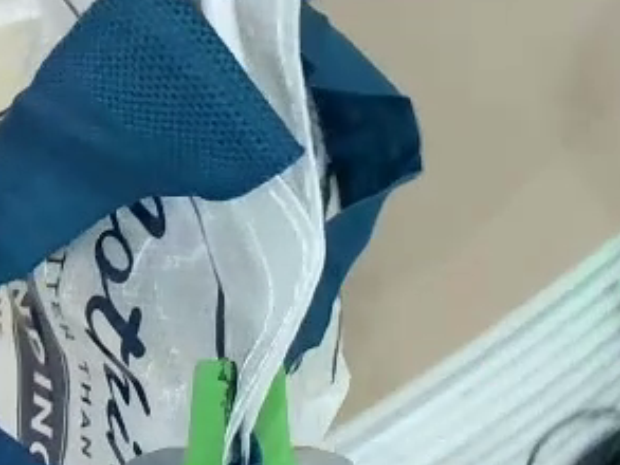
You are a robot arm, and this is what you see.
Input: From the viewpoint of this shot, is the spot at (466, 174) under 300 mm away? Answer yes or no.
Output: no
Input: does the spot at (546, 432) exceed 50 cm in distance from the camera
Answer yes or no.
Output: yes
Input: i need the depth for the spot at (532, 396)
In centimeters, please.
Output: Maybe 77.4 cm.
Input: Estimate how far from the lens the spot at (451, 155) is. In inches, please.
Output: About 18.9 in.
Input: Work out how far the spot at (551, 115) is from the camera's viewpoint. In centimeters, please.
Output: The camera is 49.7 cm from the spot at (551, 115).
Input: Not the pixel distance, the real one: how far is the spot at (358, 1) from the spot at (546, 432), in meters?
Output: I get 0.568 m.
